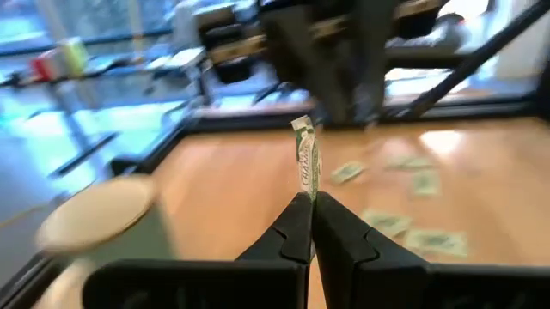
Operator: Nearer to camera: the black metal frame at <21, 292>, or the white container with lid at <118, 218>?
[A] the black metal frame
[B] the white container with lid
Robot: [B]
